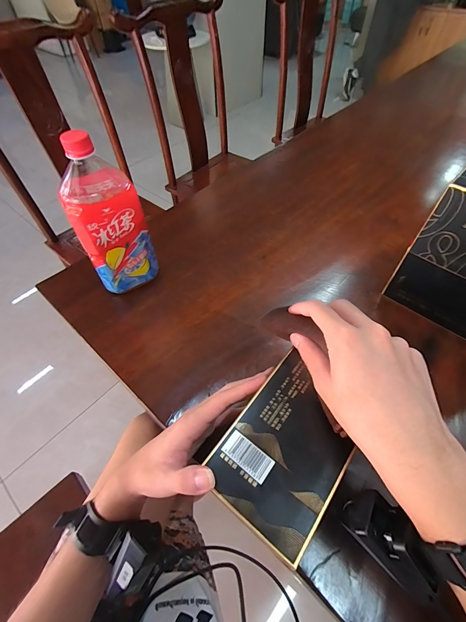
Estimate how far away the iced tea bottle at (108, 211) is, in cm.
39.8
